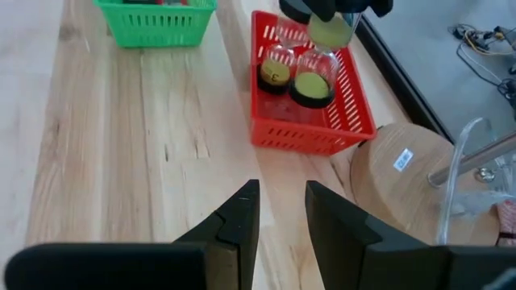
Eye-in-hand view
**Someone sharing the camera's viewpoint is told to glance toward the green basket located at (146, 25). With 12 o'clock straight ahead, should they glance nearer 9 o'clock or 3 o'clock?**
9 o'clock

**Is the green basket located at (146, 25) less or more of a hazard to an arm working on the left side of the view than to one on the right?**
More

